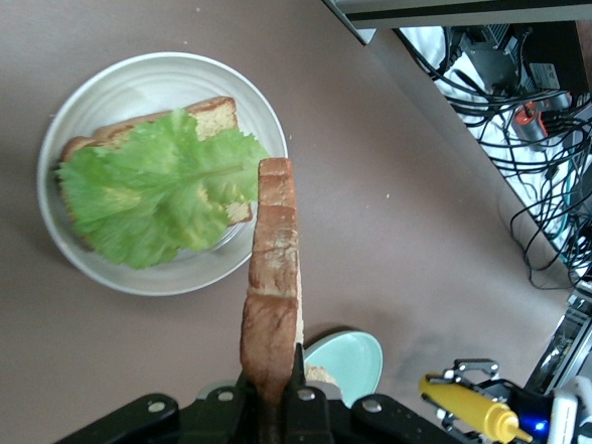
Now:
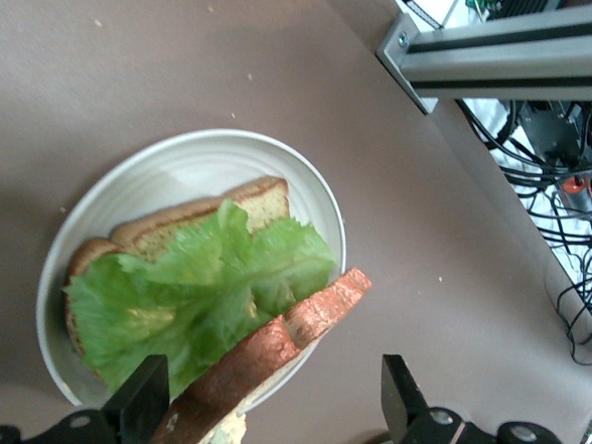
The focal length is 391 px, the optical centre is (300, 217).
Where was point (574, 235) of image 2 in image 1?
[525, 163]
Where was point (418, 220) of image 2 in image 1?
[363, 142]
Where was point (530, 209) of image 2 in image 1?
[480, 139]
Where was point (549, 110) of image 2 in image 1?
[485, 41]
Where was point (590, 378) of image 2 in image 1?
[549, 302]
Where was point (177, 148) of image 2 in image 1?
[138, 67]
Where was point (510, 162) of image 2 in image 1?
[459, 94]
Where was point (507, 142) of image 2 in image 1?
[452, 73]
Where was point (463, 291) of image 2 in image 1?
[412, 209]
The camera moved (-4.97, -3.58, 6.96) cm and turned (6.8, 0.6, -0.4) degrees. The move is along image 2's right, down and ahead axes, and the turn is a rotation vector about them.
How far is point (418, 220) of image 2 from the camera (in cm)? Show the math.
In image 1: (363, 142)
Lens distortion: small
Corrected for the turn = (363, 142) rotated by (-6.8, -0.6, 0.4) degrees = (358, 190)
Parallax in x = 358 - 418 = -60 px
Pixels from centre = 358 - 300 = 58 px
Depth = (focal length × move right - pixels from centre × move ahead) / parallax = (391 × (-4.97) - 58 × 6.96) / (-60) = (-1943.27 - 403.68) / (-60) = -2346.95 / (-60) = 39.1 cm
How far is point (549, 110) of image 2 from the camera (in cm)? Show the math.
In image 1: (485, 41)
Lens distortion: small
Corrected for the turn = (485, 41) rotated by (-6.8, -0.6, 0.4) degrees = (473, 96)
Parallax in x = 473 - 549 = -76 px
Pixels from centre = 473 - 300 = 173 px
Depth = (focal length × move right - pixels from centre × move ahead) / parallax = (391 × (-4.97) - 173 × 6.96) / (-76) = (-1943.27 - 1204.08) / (-76) = -3147.35 / (-76) = 41.4 cm
